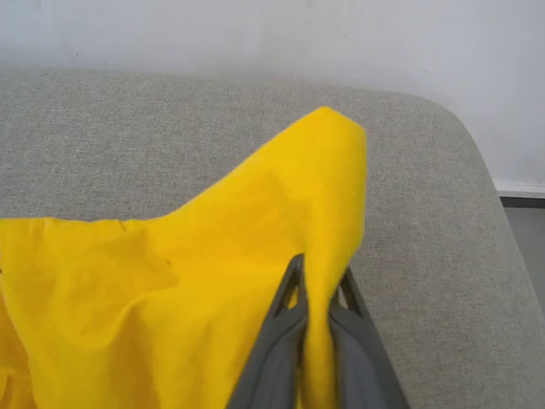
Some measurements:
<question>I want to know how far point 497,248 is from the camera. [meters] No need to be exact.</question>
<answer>0.27 m</answer>
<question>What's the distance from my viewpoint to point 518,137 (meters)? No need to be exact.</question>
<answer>0.52 m</answer>
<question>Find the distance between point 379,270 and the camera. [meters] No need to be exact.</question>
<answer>0.24 m</answer>
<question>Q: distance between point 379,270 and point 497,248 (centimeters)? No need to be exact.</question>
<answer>12 cm</answer>
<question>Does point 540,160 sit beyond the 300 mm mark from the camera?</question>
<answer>Yes</answer>
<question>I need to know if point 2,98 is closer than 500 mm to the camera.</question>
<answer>Yes</answer>
